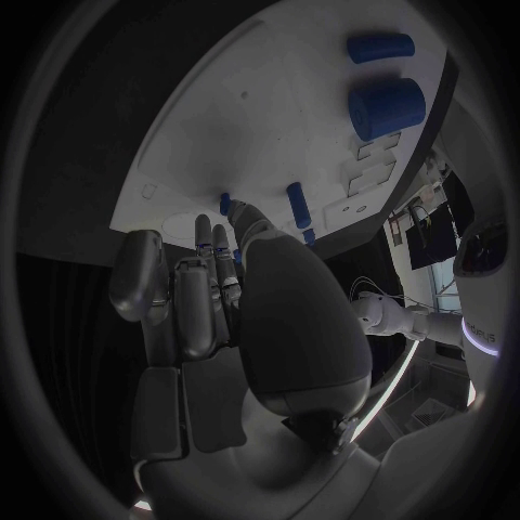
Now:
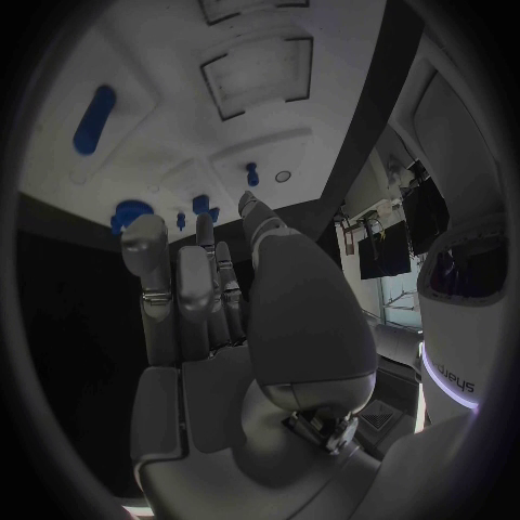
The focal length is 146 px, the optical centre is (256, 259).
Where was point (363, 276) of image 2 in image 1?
[414, 266]
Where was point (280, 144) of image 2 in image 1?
[365, 193]
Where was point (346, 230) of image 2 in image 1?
[391, 219]
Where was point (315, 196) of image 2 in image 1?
[376, 211]
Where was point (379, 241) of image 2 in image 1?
[426, 227]
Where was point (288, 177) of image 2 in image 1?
[364, 206]
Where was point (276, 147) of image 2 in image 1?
[362, 195]
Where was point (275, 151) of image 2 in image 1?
[361, 197]
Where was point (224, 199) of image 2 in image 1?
[321, 226]
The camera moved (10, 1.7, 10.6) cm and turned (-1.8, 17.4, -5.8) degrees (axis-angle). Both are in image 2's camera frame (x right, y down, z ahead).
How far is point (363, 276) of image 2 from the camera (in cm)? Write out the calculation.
In image 1: (414, 266)
Lens distortion: too large to triangulate
Depth ≈ 118.7 cm
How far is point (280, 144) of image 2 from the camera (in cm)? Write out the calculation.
In image 1: (365, 193)
Lens distortion: too large to triangulate
Depth ≈ 13.3 cm
